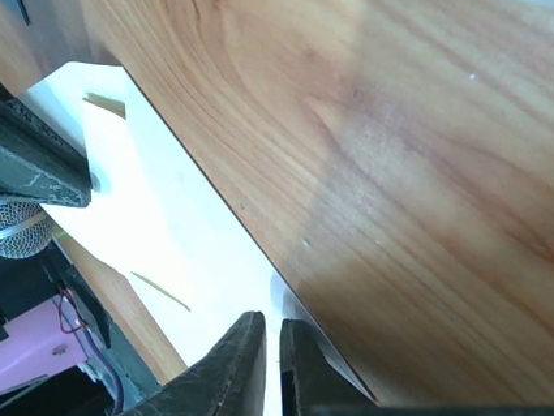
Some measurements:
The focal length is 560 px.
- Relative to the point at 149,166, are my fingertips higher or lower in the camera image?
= lower
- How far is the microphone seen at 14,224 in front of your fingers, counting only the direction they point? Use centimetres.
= 17.7
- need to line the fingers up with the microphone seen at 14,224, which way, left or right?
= left
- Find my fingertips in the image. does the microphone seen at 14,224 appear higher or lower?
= higher
